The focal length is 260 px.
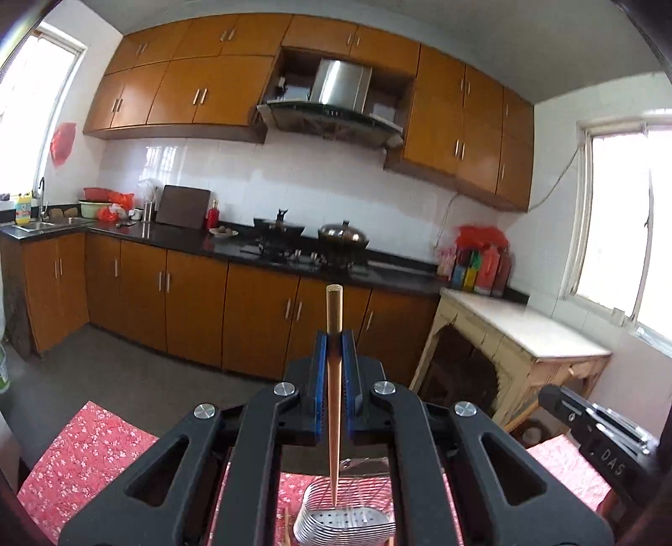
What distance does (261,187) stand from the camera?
1.652 metres

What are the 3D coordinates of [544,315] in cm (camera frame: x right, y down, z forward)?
(128.2, 26.1, 118.9)

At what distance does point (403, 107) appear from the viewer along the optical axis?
55.38 inches

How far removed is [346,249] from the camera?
146.9cm

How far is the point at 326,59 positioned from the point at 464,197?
1423mm

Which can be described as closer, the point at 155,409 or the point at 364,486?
the point at 364,486

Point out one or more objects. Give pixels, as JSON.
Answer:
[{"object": "wire utensil basket", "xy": [345, 524]}]

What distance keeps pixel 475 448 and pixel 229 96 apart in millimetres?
1692

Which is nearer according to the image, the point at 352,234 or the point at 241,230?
the point at 352,234

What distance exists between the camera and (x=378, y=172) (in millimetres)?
1705

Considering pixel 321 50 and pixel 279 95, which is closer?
pixel 321 50

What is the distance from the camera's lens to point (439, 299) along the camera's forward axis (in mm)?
1347

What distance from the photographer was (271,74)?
3.862 feet

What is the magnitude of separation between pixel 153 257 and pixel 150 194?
733mm

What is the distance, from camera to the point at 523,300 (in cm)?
143.8

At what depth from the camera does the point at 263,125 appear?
1.440m

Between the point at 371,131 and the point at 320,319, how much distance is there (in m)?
1.087

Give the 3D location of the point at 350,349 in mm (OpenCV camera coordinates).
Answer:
(6, 31, 103)
